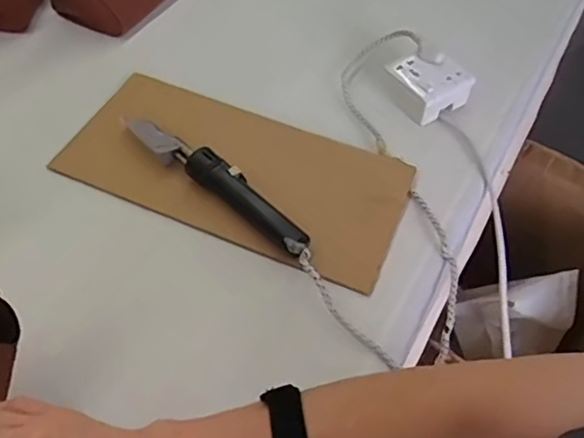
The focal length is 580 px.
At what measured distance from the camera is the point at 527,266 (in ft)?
3.59

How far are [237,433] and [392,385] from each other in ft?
0.32

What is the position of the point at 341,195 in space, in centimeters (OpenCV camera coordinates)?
(5.8, -2.8, 68.3)

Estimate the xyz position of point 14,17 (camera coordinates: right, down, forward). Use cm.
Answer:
(-38.6, -28.0, 80.7)

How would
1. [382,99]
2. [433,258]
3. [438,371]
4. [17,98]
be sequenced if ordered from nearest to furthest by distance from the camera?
[438,371] < [433,258] < [382,99] < [17,98]

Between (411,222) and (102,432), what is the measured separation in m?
0.39

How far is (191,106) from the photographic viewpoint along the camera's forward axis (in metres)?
0.76

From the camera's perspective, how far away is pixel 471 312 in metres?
0.92

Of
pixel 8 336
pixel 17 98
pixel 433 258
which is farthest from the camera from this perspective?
pixel 17 98

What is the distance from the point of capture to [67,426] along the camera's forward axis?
36.3 centimetres

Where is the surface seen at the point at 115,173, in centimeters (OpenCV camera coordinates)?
(-20.0, -5.2, 65.7)

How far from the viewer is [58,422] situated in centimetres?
36.4

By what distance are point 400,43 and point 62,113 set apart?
1.688 ft

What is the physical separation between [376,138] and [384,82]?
92 mm

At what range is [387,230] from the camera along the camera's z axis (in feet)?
2.23

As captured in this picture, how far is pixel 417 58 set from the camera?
2.570 feet

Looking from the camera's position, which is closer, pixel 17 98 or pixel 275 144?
pixel 275 144

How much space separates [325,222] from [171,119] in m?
0.24

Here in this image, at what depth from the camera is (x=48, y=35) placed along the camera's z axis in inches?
33.08

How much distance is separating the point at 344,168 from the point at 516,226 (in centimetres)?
51.0

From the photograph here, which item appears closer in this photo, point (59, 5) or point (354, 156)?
point (354, 156)

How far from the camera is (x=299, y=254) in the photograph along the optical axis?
59.8 cm

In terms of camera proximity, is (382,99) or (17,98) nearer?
(382,99)
